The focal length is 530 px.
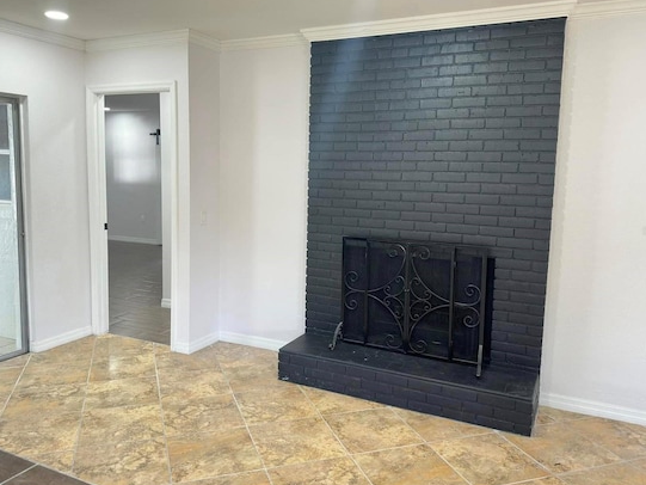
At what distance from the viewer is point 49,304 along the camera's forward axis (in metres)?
4.05

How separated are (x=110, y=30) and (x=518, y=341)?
11.3ft

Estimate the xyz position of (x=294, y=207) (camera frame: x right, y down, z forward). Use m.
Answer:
(-0.22, -0.26, 3.98)

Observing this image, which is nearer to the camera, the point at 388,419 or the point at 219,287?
the point at 388,419

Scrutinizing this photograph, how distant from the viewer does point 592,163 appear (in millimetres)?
3133

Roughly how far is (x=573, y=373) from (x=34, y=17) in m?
4.07

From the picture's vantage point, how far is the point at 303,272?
4.02m

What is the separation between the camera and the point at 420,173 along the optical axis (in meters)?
3.49

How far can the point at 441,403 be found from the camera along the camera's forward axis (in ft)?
10.3

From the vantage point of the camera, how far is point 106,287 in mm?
4437

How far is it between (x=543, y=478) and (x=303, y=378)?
5.00ft

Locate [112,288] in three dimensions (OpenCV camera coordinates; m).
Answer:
(-2.42, 0.53, 6.09)

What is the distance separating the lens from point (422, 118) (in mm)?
3449

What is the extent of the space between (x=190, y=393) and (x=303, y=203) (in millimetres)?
1533

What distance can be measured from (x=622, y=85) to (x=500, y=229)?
103cm

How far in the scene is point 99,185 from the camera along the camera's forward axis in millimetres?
4254

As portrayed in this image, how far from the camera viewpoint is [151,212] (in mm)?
9442

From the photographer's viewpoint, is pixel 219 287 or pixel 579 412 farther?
pixel 219 287

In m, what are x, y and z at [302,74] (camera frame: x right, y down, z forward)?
(-0.15, -1.21, 3.83)

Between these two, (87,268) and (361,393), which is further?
(87,268)

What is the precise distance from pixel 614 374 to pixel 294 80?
2.81m
